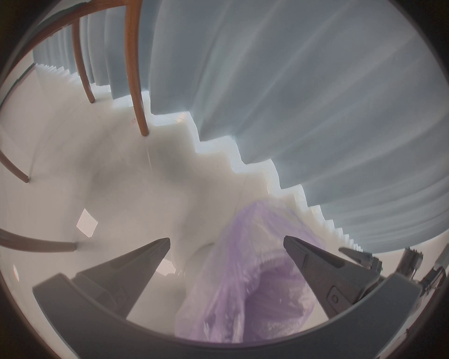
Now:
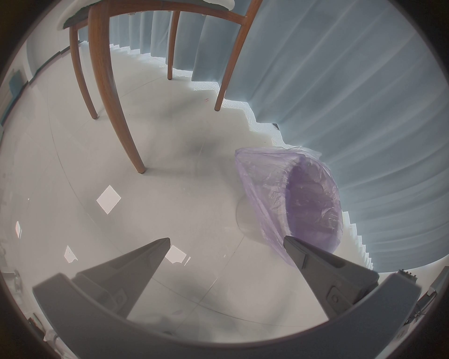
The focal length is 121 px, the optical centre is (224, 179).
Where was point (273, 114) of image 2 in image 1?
[223, 127]
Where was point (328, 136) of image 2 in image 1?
[305, 146]
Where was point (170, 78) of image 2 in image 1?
[92, 101]
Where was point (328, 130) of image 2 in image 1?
[305, 138]
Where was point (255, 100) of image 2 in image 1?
[196, 107]
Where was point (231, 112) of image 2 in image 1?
[167, 130]
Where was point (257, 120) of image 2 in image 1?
[201, 138]
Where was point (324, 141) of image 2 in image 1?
[299, 153]
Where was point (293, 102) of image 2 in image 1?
[250, 104]
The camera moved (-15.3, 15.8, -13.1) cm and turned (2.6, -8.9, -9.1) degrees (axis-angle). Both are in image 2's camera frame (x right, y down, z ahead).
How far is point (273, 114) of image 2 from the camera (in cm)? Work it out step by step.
In image 1: (223, 127)
Lens distortion: too large to triangulate
Estimated depth ≈ 50.8 cm
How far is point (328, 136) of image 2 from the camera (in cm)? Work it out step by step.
In image 1: (305, 146)
Lens distortion: too large to triangulate
Estimated depth ≈ 45.0 cm
